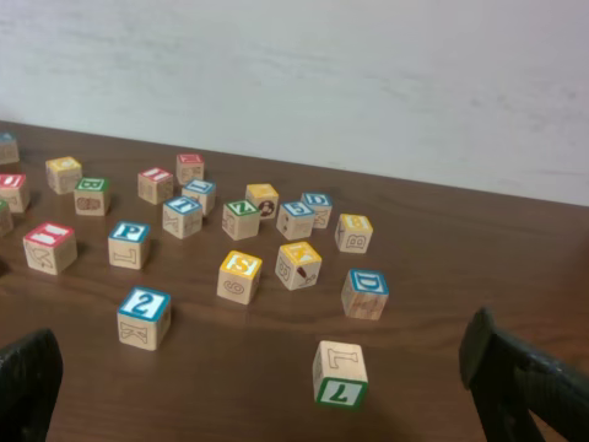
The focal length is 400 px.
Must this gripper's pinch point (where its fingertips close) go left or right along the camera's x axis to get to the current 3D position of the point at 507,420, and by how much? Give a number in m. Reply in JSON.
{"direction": "right", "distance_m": 0.054}

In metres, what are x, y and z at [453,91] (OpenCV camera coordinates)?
(0.221, -0.181, 0.576)

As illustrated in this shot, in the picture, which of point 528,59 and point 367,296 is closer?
point 367,296

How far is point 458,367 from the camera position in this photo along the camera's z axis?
33.1cm

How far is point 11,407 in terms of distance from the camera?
0.070m

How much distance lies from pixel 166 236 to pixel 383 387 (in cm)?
24.9

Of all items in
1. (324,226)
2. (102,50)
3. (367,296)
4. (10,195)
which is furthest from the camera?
(102,50)

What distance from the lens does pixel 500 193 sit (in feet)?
2.176

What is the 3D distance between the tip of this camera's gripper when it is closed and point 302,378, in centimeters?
21.2

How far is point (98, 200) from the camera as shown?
0.403 meters

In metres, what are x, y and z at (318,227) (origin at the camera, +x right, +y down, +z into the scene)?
(0.026, 0.008, 0.466)

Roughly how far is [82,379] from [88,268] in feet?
0.388

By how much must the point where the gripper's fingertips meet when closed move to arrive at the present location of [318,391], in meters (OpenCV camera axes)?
(0.025, 0.080, 0.177)

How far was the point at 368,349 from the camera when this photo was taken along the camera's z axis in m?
0.328

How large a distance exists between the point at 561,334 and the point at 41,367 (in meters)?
0.439

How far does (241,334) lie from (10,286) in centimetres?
19.5

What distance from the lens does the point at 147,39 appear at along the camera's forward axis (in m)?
0.522

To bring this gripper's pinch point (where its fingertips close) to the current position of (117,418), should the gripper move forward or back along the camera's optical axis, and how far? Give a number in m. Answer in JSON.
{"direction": "forward", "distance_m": 0.142}

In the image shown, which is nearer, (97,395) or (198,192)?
(97,395)

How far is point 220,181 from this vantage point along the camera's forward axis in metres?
0.528

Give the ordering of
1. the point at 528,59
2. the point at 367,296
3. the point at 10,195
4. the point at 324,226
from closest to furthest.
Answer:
the point at 367,296
the point at 10,195
the point at 324,226
the point at 528,59

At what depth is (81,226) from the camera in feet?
1.279

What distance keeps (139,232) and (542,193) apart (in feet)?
2.044

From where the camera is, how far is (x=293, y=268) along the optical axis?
0.356 meters

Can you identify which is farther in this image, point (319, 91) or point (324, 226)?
point (319, 91)

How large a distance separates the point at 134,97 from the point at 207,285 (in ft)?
1.151

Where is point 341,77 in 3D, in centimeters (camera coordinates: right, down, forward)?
(6.4, -19.9, 56.0)
